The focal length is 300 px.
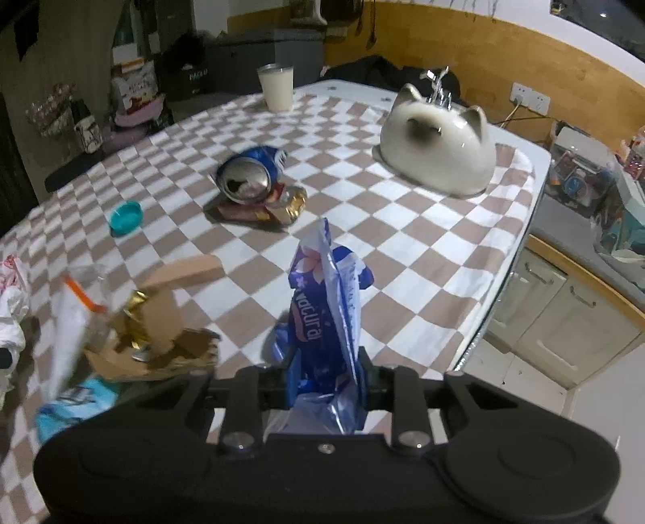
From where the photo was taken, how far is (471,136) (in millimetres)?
309

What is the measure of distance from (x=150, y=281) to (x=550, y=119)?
137.1cm

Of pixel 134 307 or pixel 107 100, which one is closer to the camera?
pixel 134 307

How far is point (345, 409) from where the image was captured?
122 millimetres

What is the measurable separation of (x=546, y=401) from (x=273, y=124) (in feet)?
4.114

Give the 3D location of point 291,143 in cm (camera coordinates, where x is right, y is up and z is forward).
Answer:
(-6.4, 22.8, 46.4)

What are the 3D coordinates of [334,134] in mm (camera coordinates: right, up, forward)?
(9, 256, 484)

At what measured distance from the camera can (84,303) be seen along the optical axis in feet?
0.583

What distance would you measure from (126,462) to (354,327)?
0.325ft

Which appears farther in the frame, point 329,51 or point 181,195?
point 329,51

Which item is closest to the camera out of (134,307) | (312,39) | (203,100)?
(134,307)

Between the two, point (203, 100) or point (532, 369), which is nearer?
point (532, 369)

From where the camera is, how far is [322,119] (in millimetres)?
530

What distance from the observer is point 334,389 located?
12.9 centimetres

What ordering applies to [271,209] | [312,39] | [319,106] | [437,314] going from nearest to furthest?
[437,314]
[271,209]
[319,106]
[312,39]

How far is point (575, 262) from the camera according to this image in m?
0.620

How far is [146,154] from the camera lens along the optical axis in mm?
484

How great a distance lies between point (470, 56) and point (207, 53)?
1.529m

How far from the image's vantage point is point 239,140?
1.604 feet

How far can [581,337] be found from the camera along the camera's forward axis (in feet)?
2.348

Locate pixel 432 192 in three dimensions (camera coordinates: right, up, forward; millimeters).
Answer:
(133, 112, 362)

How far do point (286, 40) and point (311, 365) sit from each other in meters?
1.567

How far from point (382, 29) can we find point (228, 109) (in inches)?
40.44
